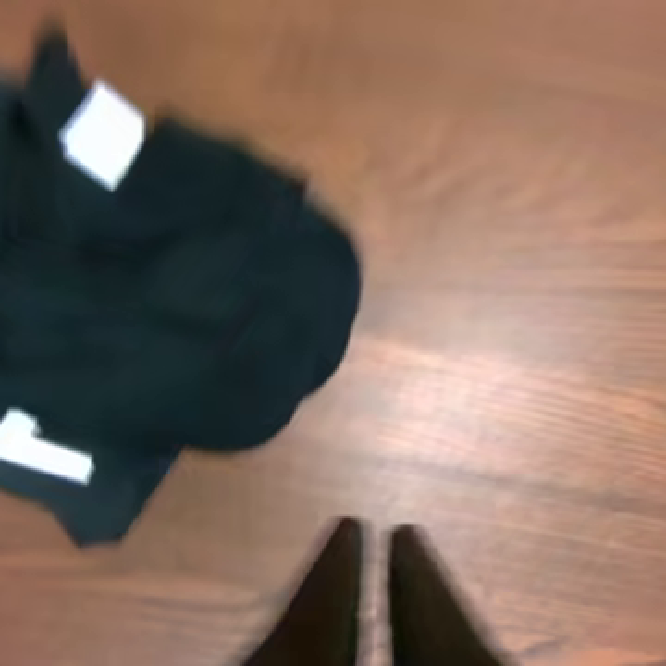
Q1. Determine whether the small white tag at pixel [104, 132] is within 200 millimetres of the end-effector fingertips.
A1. nope

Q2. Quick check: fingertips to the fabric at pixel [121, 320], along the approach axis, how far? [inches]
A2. about 8.2 inches

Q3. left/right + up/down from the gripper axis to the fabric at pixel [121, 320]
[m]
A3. left: 0.132 metres and down: 0.057 metres

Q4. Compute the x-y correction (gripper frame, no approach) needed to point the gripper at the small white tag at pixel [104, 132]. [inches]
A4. left: 5.1 inches and up: 1.3 inches

